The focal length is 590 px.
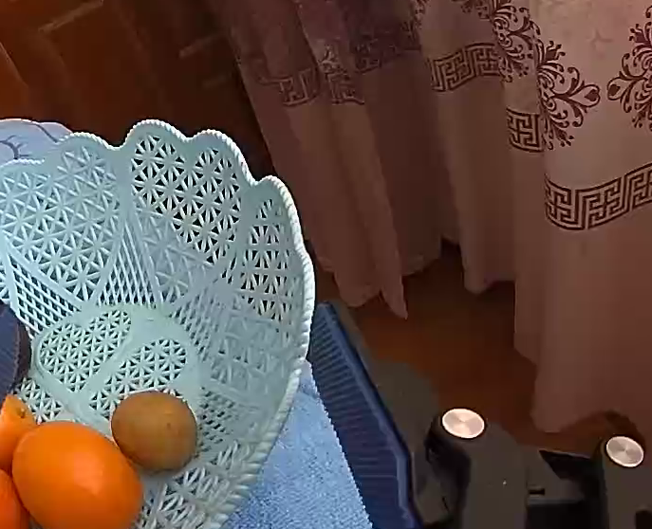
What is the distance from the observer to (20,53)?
960 millimetres

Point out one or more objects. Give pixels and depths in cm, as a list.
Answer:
- mint basket (202, 207): 22.7 cm

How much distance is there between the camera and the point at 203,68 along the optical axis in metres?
1.126

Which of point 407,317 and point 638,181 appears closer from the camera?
point 638,181

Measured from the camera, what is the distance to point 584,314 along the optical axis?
603 millimetres

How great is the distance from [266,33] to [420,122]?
0.271 meters

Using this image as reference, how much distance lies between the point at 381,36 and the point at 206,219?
0.612 metres

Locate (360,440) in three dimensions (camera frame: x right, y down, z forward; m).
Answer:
(0.007, 0.029, 0.094)

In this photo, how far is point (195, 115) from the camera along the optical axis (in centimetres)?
117.5

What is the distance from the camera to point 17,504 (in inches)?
6.11

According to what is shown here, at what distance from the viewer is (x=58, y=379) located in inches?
8.74

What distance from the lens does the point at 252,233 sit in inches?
8.08

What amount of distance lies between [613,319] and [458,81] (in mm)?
366

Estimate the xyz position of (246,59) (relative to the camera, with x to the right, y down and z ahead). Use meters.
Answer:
(-0.121, -0.329, 0.894)

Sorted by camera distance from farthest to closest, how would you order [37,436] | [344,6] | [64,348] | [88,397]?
[344,6] > [64,348] > [88,397] > [37,436]

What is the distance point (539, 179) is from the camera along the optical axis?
629mm

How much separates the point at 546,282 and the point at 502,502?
577 millimetres

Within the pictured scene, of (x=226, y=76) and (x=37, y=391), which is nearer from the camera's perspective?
(x=37, y=391)
